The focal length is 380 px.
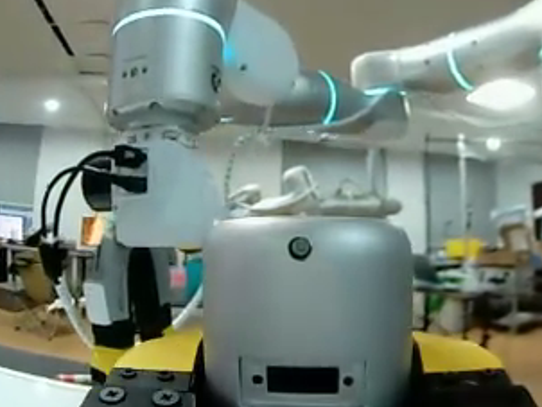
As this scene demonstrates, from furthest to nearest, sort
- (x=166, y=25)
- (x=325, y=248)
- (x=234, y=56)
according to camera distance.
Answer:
1. (x=234, y=56)
2. (x=166, y=25)
3. (x=325, y=248)

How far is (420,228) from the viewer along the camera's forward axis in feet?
14.518

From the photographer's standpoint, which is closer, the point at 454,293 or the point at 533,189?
the point at 454,293

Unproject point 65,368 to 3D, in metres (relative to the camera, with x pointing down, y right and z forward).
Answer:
(0.259, -0.324, 0.490)

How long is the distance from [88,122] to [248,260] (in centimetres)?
542.0

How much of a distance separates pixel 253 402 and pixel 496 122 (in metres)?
4.934

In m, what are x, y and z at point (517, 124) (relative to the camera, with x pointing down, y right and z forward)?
(-0.951, 3.061, 3.949)

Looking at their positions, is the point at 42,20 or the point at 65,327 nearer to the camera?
the point at 42,20

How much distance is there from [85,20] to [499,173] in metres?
5.095

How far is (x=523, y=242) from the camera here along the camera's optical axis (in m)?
3.350

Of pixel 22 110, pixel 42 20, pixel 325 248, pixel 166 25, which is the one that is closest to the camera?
pixel 325 248

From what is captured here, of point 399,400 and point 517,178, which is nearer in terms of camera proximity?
point 399,400

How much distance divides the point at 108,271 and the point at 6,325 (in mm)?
3786

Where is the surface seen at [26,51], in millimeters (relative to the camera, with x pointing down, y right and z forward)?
(-1388, -2429, 2910)

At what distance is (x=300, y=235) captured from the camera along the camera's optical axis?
0.075 m

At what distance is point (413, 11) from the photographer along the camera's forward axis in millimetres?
2379

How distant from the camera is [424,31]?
2.621 meters

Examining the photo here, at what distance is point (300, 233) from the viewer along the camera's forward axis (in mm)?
76

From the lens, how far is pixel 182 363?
0.289 ft

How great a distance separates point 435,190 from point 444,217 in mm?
359

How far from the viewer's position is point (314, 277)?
0.074m

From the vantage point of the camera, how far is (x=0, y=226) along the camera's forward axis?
4.326m
